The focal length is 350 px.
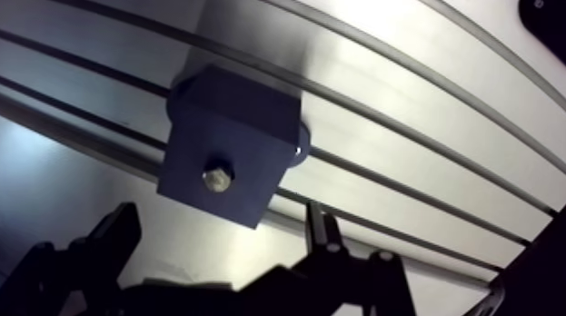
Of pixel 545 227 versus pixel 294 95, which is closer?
pixel 294 95

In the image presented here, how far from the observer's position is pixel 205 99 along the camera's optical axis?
0.662 ft

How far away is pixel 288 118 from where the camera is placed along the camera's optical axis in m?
0.223

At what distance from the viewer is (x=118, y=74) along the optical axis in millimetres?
261

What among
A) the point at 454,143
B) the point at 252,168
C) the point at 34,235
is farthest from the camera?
the point at 34,235

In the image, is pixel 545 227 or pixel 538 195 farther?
pixel 545 227

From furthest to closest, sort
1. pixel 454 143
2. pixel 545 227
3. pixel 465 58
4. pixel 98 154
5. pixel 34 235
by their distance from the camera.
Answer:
pixel 34 235, pixel 545 227, pixel 98 154, pixel 454 143, pixel 465 58

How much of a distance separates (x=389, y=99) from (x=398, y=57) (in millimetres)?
33

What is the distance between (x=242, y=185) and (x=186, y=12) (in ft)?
0.427

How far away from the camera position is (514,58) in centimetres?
23.0

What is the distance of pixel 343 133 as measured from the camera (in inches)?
10.72

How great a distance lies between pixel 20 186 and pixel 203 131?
288 mm

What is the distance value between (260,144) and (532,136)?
0.811 ft

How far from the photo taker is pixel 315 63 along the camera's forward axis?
0.243m

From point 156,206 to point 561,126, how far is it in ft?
1.288

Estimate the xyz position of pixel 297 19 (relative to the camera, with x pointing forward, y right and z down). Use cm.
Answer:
(22.8, 1.0, -9.6)

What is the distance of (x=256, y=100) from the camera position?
227 millimetres

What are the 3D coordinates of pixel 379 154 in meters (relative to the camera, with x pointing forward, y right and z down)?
(0.280, 0.079, -0.003)

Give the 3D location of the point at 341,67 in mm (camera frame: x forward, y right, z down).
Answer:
(244, 42, -65)

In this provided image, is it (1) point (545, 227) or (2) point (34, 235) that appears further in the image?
(2) point (34, 235)

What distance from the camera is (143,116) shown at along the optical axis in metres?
0.275

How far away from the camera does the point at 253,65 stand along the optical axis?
25.2 centimetres

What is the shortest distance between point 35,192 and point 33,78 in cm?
13.7
